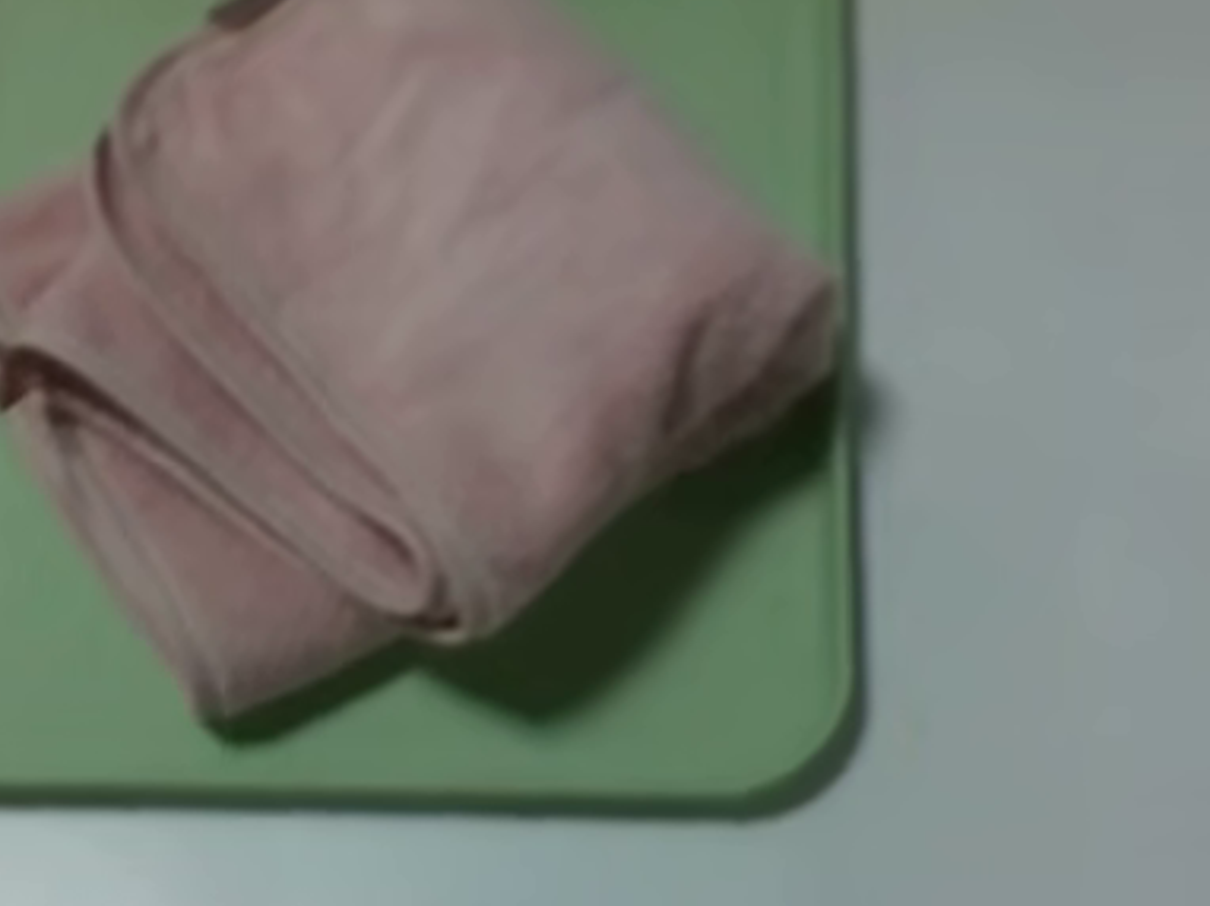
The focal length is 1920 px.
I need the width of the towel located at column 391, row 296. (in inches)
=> approximately 7.1 in
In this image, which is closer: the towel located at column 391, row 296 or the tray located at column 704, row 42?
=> the towel
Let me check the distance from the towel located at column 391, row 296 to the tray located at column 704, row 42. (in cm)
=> approximately 15.1 cm
